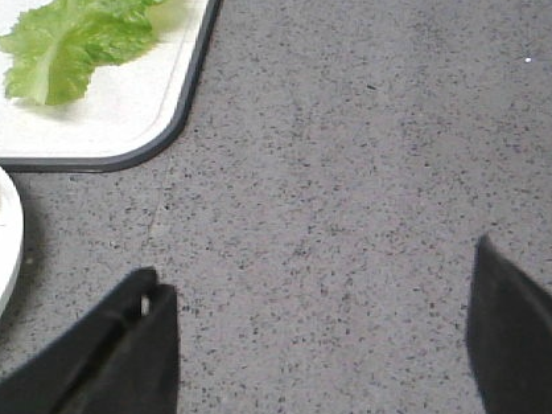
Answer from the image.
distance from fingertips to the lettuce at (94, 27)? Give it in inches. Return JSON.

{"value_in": 15.2}

